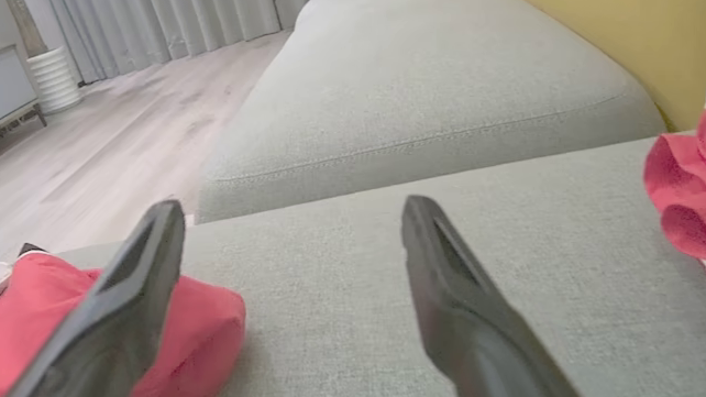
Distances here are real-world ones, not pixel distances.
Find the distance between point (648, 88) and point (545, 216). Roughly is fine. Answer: 41 centimetres
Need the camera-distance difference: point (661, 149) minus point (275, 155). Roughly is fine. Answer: -38 centimetres
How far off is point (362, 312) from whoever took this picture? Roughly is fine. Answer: 30 centimetres
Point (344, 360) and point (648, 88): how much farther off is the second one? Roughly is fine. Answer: 39 centimetres
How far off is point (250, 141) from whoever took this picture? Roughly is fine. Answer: 71 centimetres
